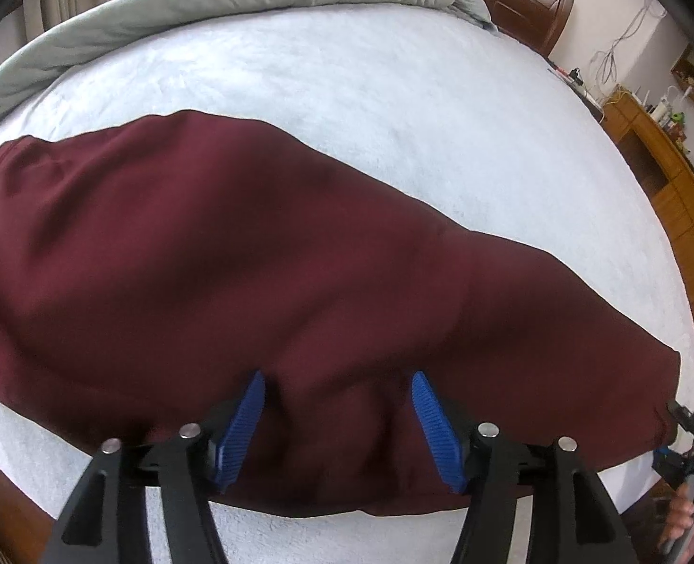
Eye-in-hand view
[request] Work out whether the spot at (562, 177) or the spot at (316, 498) is the more distant one.
[reply] The spot at (562, 177).
[request] Range to the spot at (480, 77) (cm)? A rough figure will do. Don't use digits.
[reply] Forty-one centimetres.
[request] Report the point-to-point distance between the spot at (379, 133) and the spot at (408, 432). (in cm) A rough figure will do. Don't use digits.
[reply] Twenty-two centimetres.
[request] For this photo, is the spot at (379, 133) or the spot at (187, 394) closer to the camera?
[reply] The spot at (187, 394).
[request] Tell me which of the spot at (306, 159) and the spot at (408, 432) sits nearer to the lens.
[reply] The spot at (408, 432).
[request] What distance separates the spot at (480, 77) from the spot at (306, 159) (cm)? A rough figure will do. Don't use digits.
[reply] Forty-nine centimetres.
[request] how far between the spot at (187, 394) and the spot at (562, 177)
(in cm) A rough figure will do. Don't use digits.
[reply] Forty-five centimetres.
